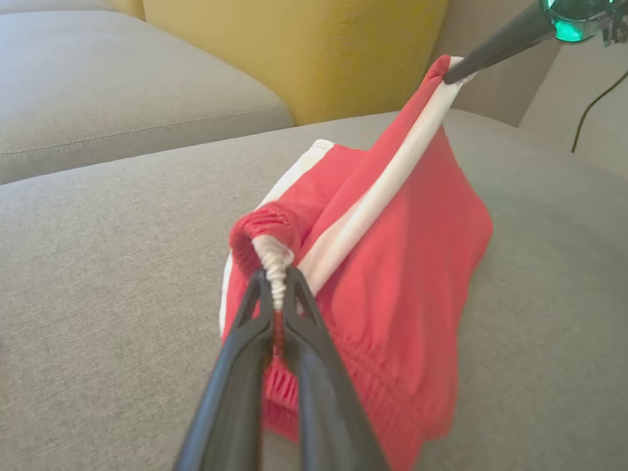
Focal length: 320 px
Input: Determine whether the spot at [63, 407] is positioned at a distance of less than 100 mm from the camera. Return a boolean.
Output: false
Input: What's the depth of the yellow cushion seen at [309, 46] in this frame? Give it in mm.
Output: 631 mm
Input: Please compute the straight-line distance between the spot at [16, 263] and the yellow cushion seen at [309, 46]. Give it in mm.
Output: 615 mm
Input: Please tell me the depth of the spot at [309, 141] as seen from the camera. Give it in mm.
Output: 407 mm
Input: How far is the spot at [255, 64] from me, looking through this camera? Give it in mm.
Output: 766 mm
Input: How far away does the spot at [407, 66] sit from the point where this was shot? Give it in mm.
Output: 729 mm
